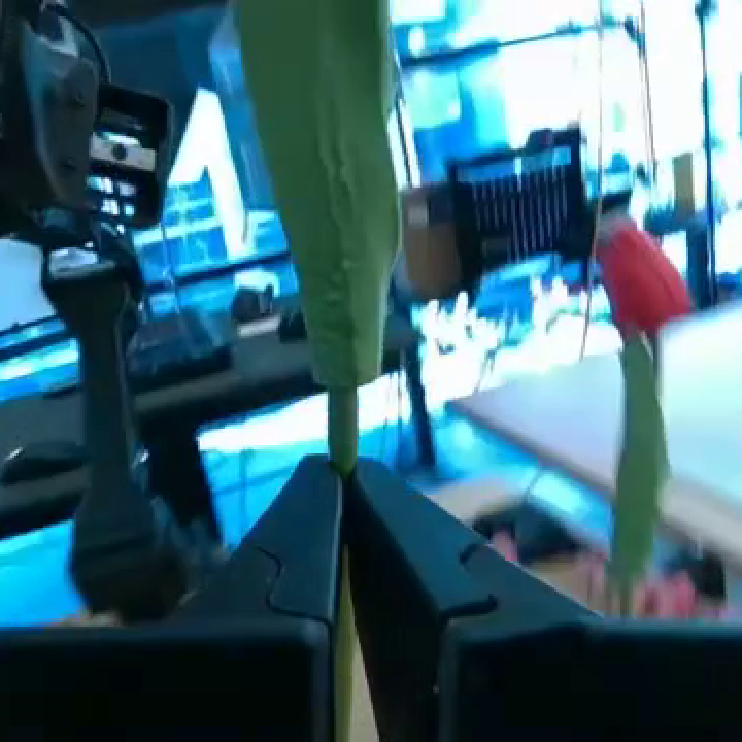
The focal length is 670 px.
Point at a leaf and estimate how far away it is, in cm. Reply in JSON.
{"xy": [642, 460], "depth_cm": 26.3}
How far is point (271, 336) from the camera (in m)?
1.094
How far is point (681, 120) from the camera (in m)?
3.310
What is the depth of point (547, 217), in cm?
223.5
